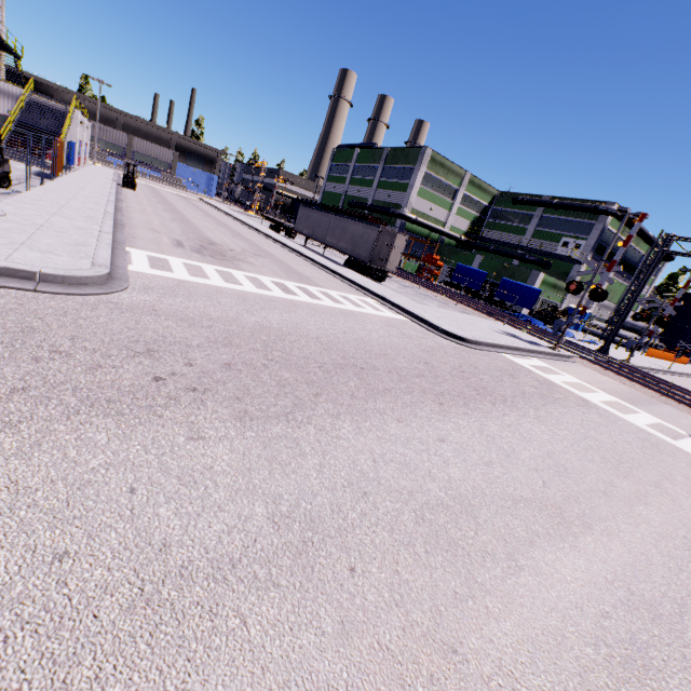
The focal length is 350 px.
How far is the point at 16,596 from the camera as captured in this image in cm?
213

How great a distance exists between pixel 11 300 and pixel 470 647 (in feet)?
25.0

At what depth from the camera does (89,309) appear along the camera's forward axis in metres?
6.16

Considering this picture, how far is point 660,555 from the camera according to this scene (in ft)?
15.4

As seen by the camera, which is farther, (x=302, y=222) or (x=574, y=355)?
(x=302, y=222)

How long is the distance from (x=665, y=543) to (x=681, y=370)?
43.6m

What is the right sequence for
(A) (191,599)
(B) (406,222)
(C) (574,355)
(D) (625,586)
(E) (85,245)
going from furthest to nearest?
(B) (406,222) > (C) (574,355) > (E) (85,245) > (D) (625,586) > (A) (191,599)

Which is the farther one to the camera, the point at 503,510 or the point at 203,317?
the point at 203,317

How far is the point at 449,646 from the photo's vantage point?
8.80 feet

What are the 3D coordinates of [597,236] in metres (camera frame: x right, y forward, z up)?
(29.85, 40.91, 12.85)

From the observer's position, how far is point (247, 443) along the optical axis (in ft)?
13.6

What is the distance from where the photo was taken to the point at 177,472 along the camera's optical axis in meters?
3.42

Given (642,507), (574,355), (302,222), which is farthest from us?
(302,222)

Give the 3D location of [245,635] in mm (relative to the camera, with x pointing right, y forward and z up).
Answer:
(-672, 2326, -1952)

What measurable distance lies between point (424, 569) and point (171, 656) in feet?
7.12

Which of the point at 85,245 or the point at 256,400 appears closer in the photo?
the point at 256,400

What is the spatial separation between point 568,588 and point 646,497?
4044 millimetres

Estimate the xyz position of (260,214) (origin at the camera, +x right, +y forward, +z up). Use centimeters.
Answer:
(-1123, 4578, 1738)

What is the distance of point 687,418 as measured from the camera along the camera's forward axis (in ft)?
47.1

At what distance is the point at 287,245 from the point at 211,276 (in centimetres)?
1700

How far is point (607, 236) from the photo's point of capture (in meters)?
42.7

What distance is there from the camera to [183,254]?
512 inches

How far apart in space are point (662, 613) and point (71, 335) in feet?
27.0
